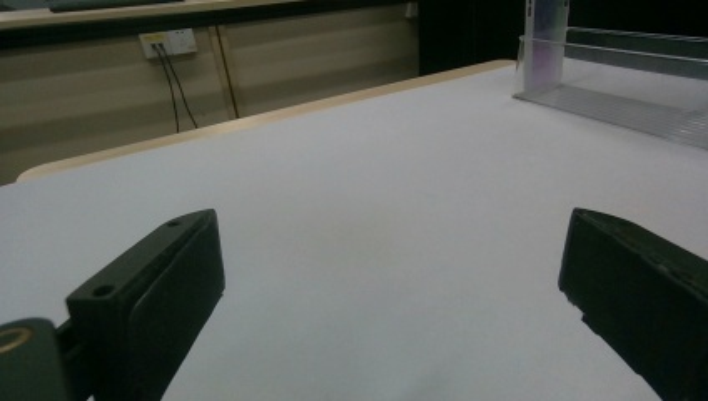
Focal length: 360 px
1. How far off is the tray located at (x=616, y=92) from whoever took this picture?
36.9 centimeters
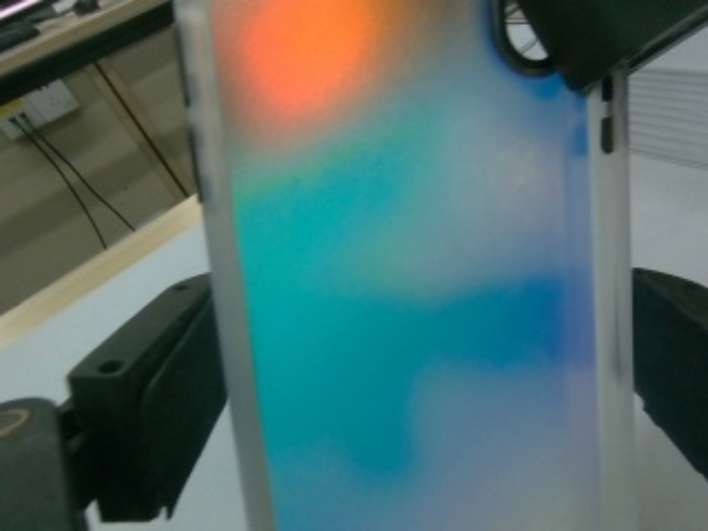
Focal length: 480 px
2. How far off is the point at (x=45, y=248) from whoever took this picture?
129.4 centimeters
